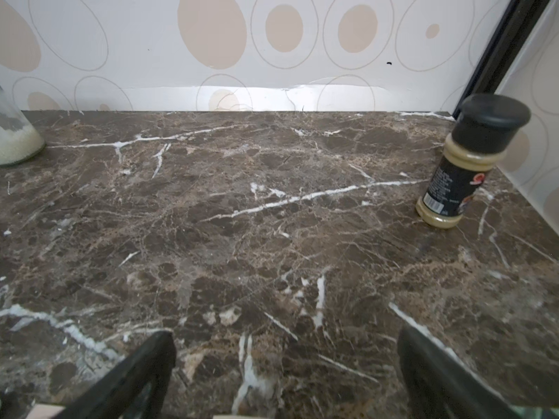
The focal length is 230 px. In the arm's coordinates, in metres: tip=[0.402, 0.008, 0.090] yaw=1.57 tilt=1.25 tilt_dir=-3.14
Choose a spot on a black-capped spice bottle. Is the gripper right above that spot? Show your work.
Black-capped spice bottle: pixel (494, 115)
Going straight down, the gripper lands at: (287, 385)
Gap right in the image: about 0.140 m
Gap up in the image: about 0.123 m
Image right, in the arm's axes = (cos(yaw), sin(yaw)) = (cos(1.57), sin(1.57)) = (0.001, 1.000)
Image up, in the arm's axes = (-sin(yaw), cos(yaw)) = (-1.000, 0.001)
Move = gap right * image right + gap up * image up = 0.140 * (0.001, 1.000) + 0.123 * (-1.000, 0.001) = (-0.123, 0.140) m
Target = tip + move = (0.402, 0.008) + (-0.123, 0.140) = (0.279, 0.148) m
Length of the move = sqrt((-0.123)^2 + 0.140^2) = 0.186 m
Lined up (within 0.02 m)? 0.186 >= 0.02, so no
